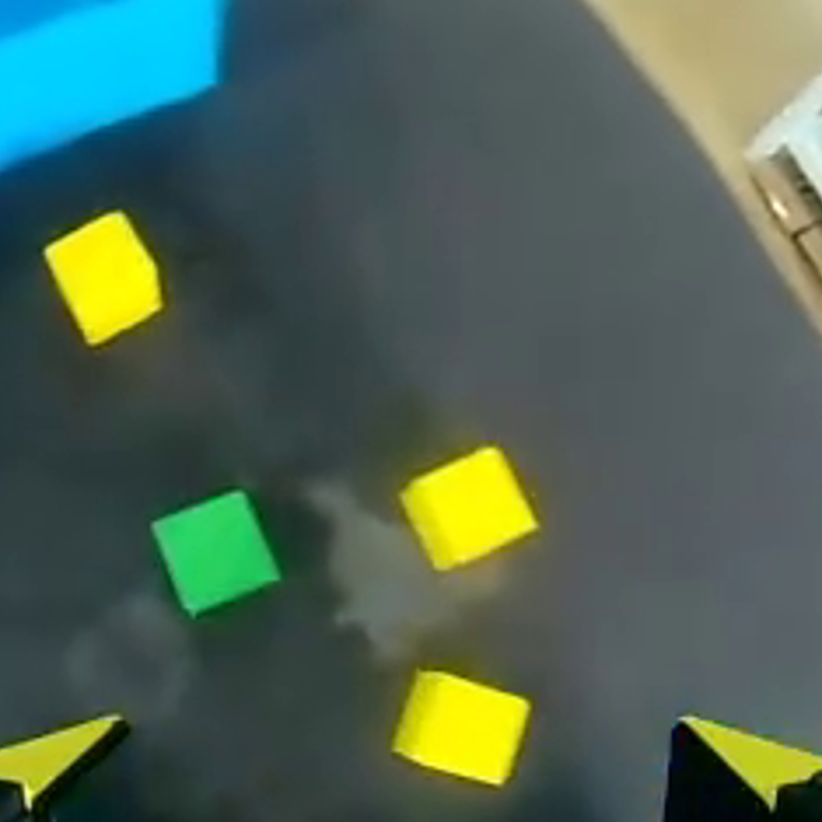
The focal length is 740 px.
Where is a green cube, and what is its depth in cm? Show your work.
Position in the image: (215, 550)
Opposite edges: (196, 504), (233, 598)
Apparent size = √((233 − 196)² + (598 − 504)²) = 101 px
Actual size ≈ 3.1 cm
Distance from the camera = focal length × actual size ÷ apparent size = 740 × 3.1 ÷ 101 = 22.7 cm
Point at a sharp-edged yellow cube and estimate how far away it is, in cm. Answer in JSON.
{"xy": [463, 725], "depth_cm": 22.0}
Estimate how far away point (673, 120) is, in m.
0.35
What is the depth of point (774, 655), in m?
0.29
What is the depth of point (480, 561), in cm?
26.5
